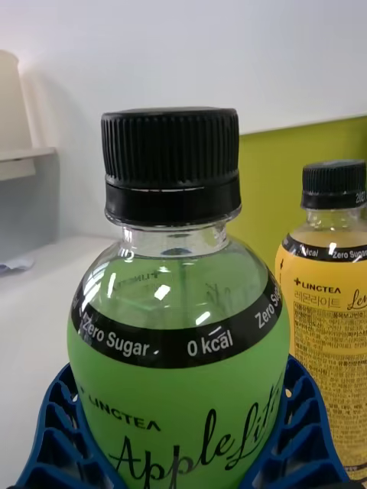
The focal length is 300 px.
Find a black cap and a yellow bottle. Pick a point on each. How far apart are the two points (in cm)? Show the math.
Black cap: at (338, 184), depth ≈ 14.6 cm
Yellow bottle: at (323, 273), depth ≈ 14.8 cm
Gap across the image ≈ 4.4 cm
Depth gap = 14.8 − 14.6 = 0.2 cm
Total distance = √(gap across the image² + depth gap²) = √(4.4² + 0.2²) = 4.4 cm
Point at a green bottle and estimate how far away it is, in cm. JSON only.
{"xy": [177, 348], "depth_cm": 7.5}
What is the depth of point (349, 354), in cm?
15.5
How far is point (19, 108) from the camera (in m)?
0.804
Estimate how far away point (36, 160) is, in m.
0.896
